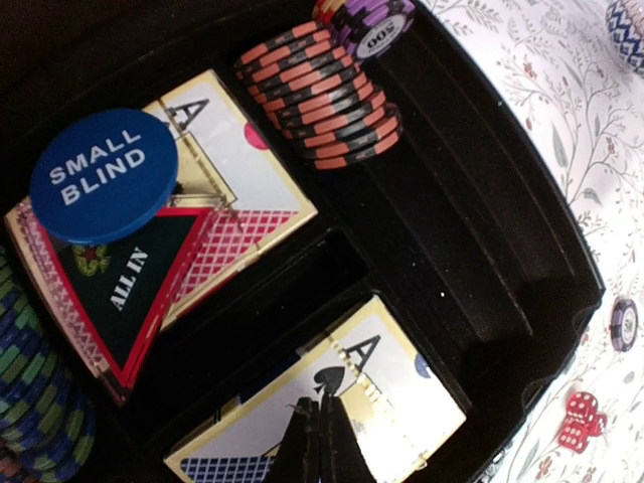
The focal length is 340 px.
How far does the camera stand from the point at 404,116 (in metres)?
0.14

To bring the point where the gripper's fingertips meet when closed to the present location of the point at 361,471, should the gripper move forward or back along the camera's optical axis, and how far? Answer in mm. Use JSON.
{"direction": "back", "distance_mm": 36}

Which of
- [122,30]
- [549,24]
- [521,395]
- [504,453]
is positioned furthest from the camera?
[549,24]

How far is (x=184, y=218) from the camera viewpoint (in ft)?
0.31

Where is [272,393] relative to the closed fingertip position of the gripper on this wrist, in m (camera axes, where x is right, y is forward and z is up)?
(-0.015, 0.004, 0.003)

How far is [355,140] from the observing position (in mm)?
100

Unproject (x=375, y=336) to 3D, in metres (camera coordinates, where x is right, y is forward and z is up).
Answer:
(0.019, 0.108, -0.033)

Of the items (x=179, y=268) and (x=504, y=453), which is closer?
(x=179, y=268)

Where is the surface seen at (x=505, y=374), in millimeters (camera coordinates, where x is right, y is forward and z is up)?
(79, 123, -59)

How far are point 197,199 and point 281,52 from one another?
54 millimetres

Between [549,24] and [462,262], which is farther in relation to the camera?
[549,24]

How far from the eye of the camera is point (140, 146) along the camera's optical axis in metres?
0.09

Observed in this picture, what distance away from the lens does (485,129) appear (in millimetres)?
139

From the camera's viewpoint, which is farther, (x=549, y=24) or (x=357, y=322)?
(x=549, y=24)

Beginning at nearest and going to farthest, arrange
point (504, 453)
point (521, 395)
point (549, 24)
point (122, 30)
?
point (122, 30) → point (521, 395) → point (504, 453) → point (549, 24)

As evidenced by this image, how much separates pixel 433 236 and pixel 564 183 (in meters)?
0.12

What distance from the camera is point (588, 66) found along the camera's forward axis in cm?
22.2

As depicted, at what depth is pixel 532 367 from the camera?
11.8 cm

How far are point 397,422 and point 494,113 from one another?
0.13m

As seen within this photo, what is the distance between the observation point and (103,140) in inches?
3.47

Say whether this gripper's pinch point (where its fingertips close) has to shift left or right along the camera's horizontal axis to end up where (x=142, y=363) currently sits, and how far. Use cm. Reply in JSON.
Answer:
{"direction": "left", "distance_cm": 5.2}

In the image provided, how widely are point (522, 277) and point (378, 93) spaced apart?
0.377 feet

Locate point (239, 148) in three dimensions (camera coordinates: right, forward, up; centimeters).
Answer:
(-2.6, 10.7, 2.9)

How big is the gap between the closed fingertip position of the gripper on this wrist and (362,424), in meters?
0.02

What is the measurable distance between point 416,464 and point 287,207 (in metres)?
0.10

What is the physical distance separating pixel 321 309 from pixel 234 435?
0.166ft

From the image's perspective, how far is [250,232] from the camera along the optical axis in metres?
0.10
